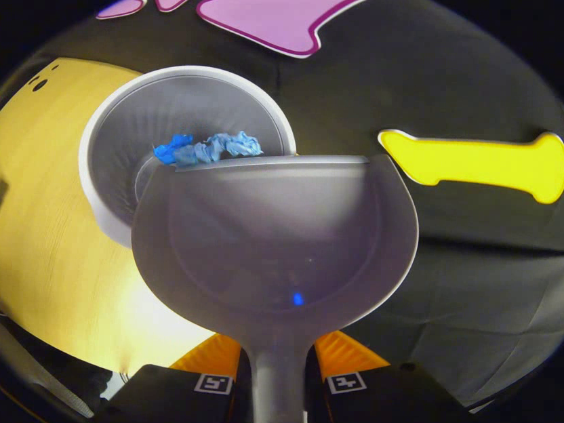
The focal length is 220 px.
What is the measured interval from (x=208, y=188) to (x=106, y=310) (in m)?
0.332

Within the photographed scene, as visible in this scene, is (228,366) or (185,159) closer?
(228,366)

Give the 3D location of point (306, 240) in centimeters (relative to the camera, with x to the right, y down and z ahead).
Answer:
(1.9, 2.5, 16.7)

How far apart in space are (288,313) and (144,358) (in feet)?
1.275

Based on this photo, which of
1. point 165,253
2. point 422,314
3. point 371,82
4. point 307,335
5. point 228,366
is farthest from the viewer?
point 422,314

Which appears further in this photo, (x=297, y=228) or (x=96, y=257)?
(x=96, y=257)

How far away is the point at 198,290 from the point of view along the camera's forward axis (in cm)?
13.9

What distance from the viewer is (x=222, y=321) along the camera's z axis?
11.3cm

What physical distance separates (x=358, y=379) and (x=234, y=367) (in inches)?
2.20

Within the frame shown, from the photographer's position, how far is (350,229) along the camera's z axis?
167 millimetres

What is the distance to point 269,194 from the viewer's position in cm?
17.4

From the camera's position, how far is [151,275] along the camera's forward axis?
111 mm

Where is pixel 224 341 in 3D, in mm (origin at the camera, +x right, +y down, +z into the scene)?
(-32, 83, 99)

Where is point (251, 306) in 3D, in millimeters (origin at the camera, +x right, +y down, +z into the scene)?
(-21, 77, 140)

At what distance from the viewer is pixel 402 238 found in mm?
134

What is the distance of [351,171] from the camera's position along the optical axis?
0.177 meters

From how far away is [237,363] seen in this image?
78 mm

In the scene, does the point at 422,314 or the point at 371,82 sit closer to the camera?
the point at 371,82

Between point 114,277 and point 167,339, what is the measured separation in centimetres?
16.8

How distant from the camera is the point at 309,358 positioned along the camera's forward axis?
8.3 centimetres

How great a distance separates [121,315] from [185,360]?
32.4cm

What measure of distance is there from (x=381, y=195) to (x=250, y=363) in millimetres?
165

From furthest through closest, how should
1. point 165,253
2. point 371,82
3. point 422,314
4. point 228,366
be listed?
point 422,314 > point 371,82 > point 165,253 > point 228,366
